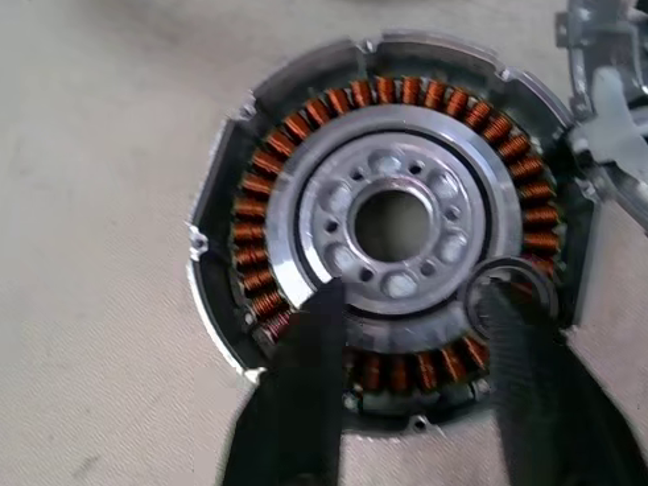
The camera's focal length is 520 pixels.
Q: What depth would a depth sensor at the camera report for the motor housing at (277, 186)? (in mm) No need to be exact. Answer in a sentence.
A: It's about 125 mm away.
Q: What's the distance from my viewpoint to the point at (104, 28)? (in mm) No need to be exact. Tell me briefly.
A: Roughly 169 mm from the viewpoint.
Q: For this image, determine the depth of the point at (291, 52). (in mm) No need to be exact. Tell me briefly.
A: Looks like 157 mm.
Q: distance from camera to the point at (383, 139)? (in mm) No need to be exact. Tell me briefly.
A: 122 mm, roughly.
Q: Does the point at (8, 304) or the point at (481, 90) sit farther from the camera? Answer in a sentence.
A: The point at (8, 304) is farther.
